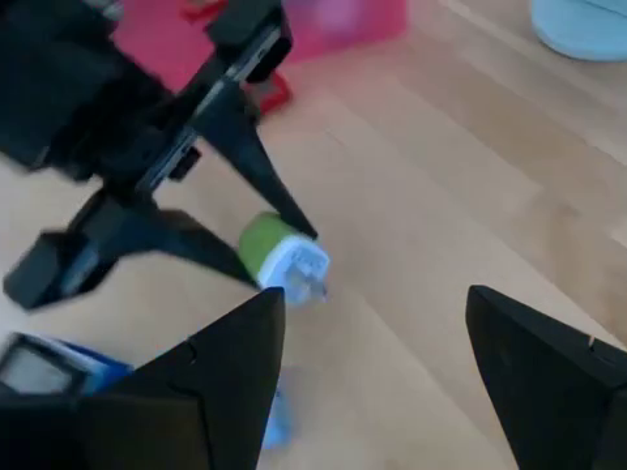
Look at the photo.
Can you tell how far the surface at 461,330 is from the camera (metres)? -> approx. 0.252 metres
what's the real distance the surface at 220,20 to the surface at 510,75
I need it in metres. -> approx. 0.234 metres
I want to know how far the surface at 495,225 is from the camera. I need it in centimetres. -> approx. 27.3 centimetres
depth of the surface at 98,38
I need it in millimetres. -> approx. 154 millimetres
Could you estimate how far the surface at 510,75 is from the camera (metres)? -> approx. 0.318 metres
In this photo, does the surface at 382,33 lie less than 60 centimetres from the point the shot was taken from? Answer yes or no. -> yes
